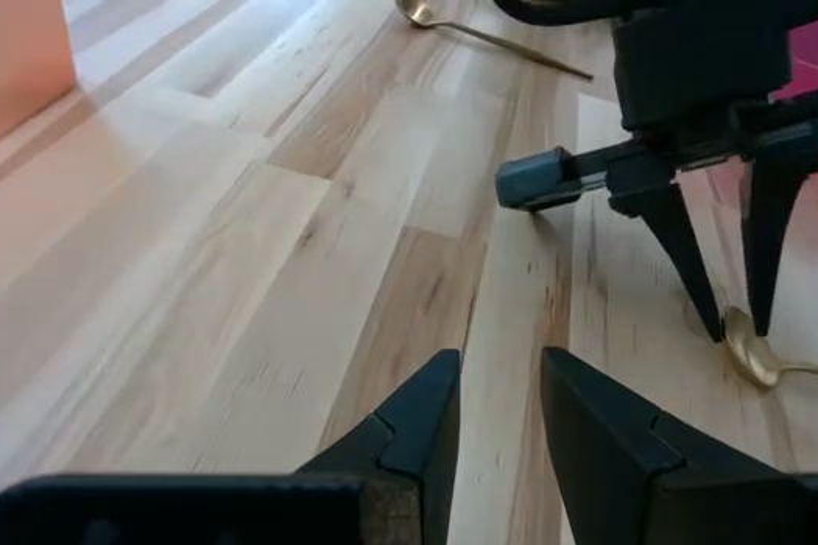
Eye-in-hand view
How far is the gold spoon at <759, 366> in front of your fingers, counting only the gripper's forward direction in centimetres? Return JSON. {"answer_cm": 10.9}
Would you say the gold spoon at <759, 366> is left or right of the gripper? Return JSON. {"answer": "right"}
